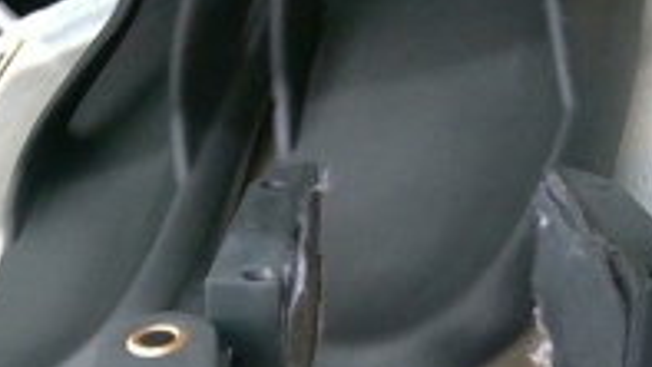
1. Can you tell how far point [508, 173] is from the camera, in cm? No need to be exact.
Depth: 15 centimeters.
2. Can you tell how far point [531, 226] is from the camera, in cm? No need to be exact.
Depth: 14 centimeters.
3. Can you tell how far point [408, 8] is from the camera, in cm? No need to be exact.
Depth: 22 centimeters.
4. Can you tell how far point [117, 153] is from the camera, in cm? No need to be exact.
Depth: 25 centimeters.
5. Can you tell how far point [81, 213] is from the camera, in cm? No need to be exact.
Depth: 24 centimeters.
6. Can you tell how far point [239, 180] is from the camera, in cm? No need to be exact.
Depth: 22 centimeters.
